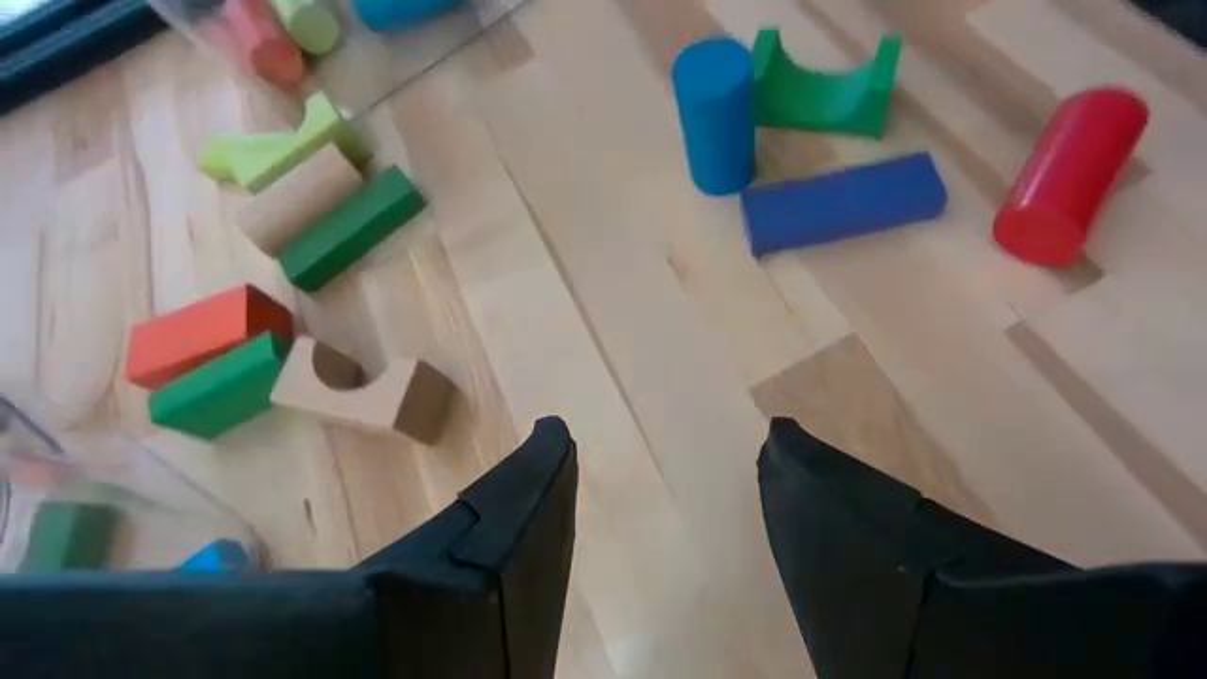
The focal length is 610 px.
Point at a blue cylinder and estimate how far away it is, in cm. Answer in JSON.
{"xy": [713, 66], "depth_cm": 22.2}
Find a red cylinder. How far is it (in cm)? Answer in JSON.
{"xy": [1096, 125], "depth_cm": 21.3}
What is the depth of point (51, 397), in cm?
31.2
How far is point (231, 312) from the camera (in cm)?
26.8
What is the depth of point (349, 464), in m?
0.257
